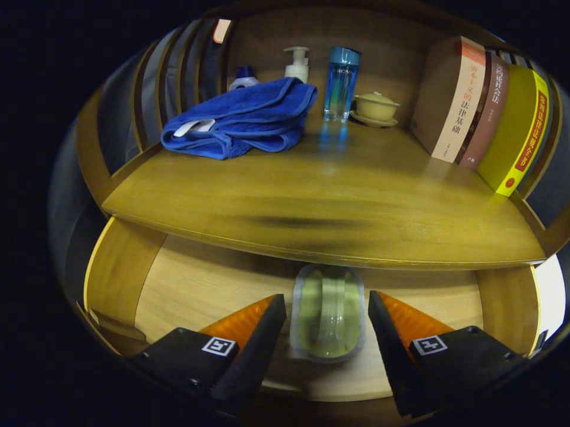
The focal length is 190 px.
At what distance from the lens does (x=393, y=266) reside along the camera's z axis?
102mm

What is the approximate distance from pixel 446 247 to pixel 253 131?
0.686 feet

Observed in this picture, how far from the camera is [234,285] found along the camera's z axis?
0.699 ft

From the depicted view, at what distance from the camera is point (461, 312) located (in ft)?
0.47

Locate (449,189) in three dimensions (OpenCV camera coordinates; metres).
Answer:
(0.174, -0.033, 0.153)

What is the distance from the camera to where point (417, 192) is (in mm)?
150

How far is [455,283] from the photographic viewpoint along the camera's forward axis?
17.6cm

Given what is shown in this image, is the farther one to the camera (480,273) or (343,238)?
(480,273)

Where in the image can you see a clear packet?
(327, 320)

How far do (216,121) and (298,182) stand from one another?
0.13m

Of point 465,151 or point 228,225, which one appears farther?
point 465,151

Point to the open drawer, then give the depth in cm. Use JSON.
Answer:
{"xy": [190, 284], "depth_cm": 21.4}

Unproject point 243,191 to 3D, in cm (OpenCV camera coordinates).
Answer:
(-3.6, -2.1, 16.1)

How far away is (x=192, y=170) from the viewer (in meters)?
0.20

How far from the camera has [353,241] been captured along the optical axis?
0.12 m

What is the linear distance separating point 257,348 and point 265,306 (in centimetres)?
5.0

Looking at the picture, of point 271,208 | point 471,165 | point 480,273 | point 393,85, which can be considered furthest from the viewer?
point 393,85

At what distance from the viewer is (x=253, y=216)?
138 millimetres

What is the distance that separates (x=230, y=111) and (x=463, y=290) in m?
0.41
